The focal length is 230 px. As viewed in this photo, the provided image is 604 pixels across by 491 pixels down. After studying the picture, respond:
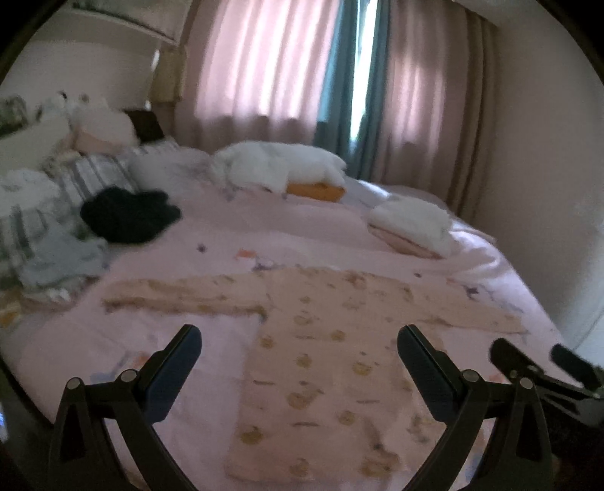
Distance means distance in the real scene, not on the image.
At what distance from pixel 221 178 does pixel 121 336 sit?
64.3cm

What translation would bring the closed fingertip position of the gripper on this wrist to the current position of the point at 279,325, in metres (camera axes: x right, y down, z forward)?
(-0.033, 0.076, 0.246)

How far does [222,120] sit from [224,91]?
21.7cm

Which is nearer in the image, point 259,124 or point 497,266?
point 497,266

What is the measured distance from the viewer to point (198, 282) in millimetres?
442

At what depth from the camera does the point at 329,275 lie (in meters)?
0.54

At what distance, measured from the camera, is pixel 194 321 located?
13.84 inches

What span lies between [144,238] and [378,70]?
4.826 ft

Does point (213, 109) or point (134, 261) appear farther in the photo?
point (213, 109)

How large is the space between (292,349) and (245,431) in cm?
14.9

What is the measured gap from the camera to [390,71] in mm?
988

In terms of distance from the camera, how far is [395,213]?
688 mm

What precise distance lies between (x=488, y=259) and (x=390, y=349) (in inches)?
26.10

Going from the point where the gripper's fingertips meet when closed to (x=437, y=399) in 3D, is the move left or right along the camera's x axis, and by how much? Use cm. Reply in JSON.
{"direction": "right", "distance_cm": 5.2}

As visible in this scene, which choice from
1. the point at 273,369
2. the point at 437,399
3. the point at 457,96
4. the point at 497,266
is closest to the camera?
the point at 437,399

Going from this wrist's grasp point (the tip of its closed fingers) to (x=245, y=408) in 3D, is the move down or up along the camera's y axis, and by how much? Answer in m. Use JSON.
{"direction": "down", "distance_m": 0.147}

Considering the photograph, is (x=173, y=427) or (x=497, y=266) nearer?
(x=173, y=427)

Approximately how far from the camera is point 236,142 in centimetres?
134.2

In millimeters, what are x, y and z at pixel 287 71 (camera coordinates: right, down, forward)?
(-78, -1162, 1106)

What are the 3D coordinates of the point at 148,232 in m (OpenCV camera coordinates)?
(-0.421, -0.072, 0.548)

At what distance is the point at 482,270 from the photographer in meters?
0.63

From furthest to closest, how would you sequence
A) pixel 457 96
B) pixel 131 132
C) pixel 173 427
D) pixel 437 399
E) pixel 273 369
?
pixel 457 96
pixel 131 132
pixel 273 369
pixel 173 427
pixel 437 399

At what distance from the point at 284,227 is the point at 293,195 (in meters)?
0.16

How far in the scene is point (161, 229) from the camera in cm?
60.4

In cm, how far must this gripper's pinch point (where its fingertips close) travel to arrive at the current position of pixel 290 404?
18.6

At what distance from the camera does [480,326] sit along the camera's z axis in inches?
16.07

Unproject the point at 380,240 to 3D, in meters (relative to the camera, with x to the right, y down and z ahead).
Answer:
(0.249, -0.055, 0.688)
